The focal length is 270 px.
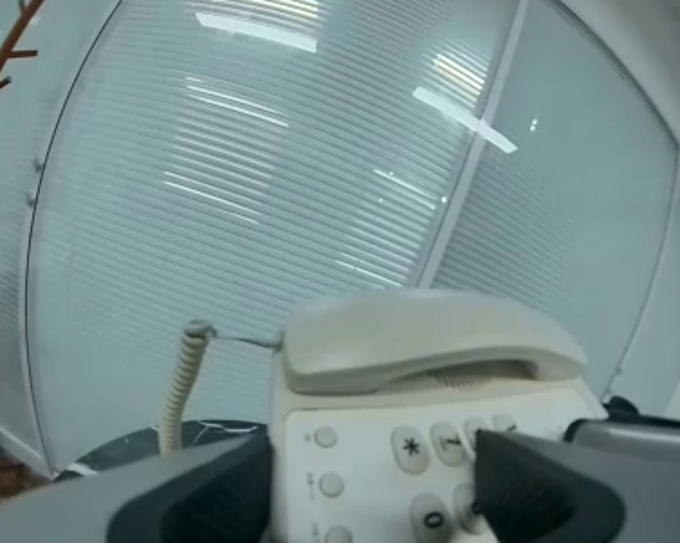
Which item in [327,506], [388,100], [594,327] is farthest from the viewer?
[594,327]

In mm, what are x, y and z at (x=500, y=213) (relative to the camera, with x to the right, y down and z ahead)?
(445, -172, 691)

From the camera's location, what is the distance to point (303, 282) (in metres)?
0.67

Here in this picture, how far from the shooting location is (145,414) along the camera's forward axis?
656 millimetres

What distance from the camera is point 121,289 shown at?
61.9 cm

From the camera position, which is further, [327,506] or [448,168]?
[448,168]

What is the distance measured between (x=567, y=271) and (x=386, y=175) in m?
0.68

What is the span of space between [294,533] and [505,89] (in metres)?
0.99

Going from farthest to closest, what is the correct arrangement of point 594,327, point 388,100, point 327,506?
point 594,327 > point 388,100 > point 327,506

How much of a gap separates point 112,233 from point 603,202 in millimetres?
1524

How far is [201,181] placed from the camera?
2.019ft

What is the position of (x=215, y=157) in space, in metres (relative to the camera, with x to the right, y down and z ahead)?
(-0.296, -0.276, 0.612)

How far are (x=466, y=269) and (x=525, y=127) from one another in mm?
475

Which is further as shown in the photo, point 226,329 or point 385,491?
point 226,329

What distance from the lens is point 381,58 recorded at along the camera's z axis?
618mm

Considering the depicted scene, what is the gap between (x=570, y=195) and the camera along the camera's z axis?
2.322ft

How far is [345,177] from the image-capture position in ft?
2.13

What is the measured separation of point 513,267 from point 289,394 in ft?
2.68

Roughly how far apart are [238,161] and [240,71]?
23.5 cm

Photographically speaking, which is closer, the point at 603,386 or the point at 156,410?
the point at 156,410

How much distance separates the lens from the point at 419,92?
638 millimetres

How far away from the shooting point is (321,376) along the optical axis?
93mm

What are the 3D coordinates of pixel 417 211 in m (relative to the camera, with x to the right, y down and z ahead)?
(0.196, -0.155, 0.677)
